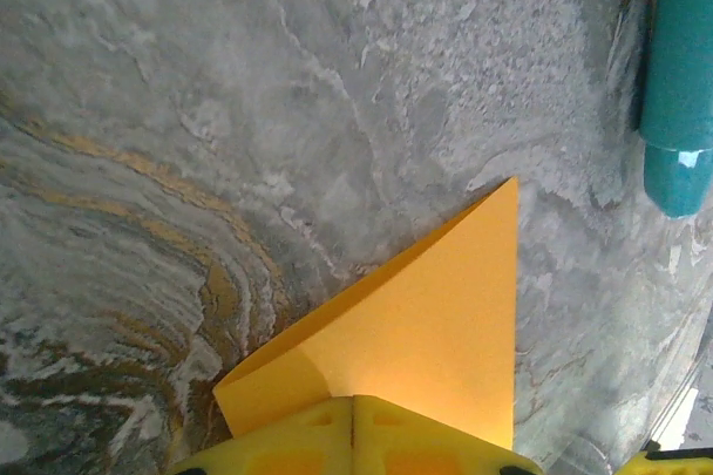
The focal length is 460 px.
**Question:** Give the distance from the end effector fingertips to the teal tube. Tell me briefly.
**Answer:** roughly 6.4 inches

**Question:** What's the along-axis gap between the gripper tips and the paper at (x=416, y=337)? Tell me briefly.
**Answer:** The paper is 1.0 inches ahead.

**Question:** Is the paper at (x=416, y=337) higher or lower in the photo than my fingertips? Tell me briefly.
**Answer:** The paper at (x=416, y=337) is higher in the photo.

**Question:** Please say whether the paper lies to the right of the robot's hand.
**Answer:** Yep

